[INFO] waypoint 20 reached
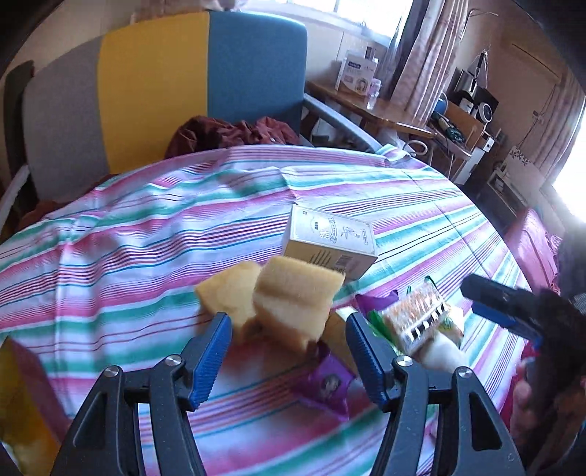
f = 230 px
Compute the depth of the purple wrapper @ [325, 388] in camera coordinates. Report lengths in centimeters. 15.6
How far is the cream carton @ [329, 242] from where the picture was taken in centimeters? 22.0
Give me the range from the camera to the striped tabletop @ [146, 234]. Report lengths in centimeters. 23.7
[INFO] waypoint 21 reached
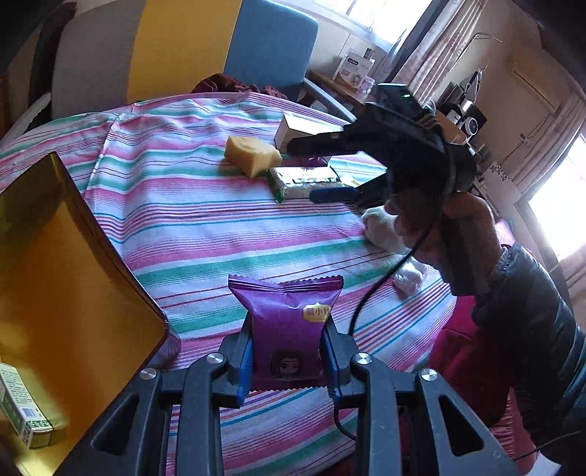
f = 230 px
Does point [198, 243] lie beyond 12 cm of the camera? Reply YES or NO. YES
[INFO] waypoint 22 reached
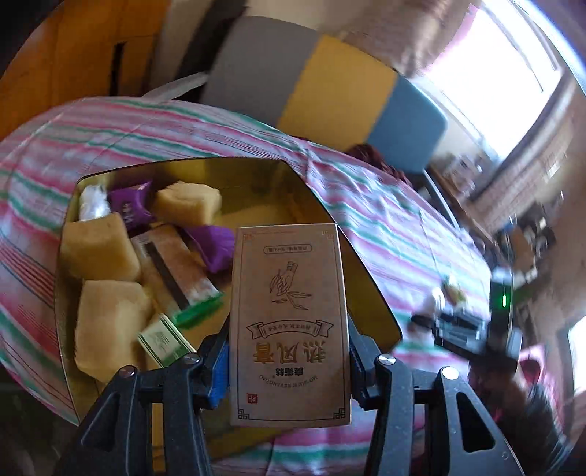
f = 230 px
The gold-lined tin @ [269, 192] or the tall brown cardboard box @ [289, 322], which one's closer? tall brown cardboard box
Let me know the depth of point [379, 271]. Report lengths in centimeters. 32.2
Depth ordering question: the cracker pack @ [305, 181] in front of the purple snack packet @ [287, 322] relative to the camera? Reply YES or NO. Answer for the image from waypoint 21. NO
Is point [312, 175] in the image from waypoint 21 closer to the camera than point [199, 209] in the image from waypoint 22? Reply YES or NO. NO
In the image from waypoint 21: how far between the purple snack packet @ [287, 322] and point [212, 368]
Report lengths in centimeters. 3.8
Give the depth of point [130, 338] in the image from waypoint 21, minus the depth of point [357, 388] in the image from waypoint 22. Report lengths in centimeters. 6.4
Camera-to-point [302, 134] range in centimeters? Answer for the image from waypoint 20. 115.5
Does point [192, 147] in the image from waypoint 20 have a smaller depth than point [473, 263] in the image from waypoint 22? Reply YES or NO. YES
